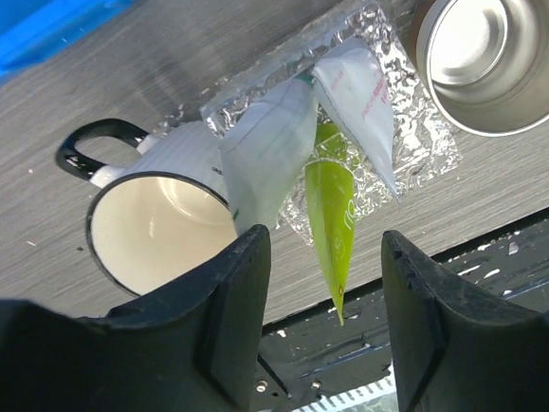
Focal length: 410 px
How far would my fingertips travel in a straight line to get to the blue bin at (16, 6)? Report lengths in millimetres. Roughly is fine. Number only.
260
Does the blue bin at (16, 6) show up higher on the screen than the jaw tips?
yes
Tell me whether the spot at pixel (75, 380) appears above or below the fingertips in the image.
below
